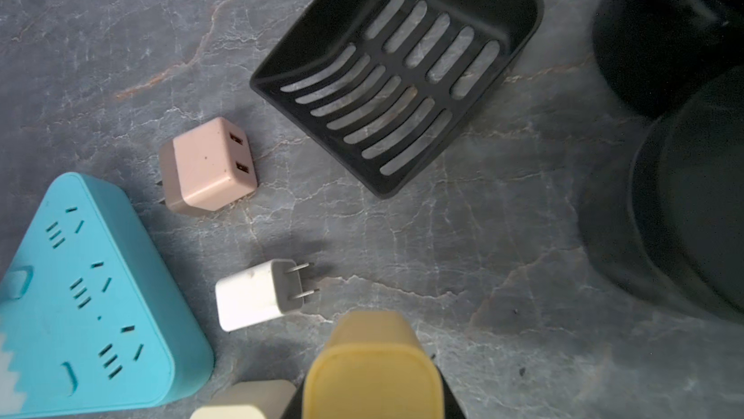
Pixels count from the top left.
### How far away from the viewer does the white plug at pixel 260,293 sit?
0.149 meters

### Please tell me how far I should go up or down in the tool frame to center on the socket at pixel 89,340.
0.041 meters down

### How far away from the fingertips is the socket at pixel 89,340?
0.165 meters

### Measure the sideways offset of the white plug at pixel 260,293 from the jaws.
0.054 meters to the left

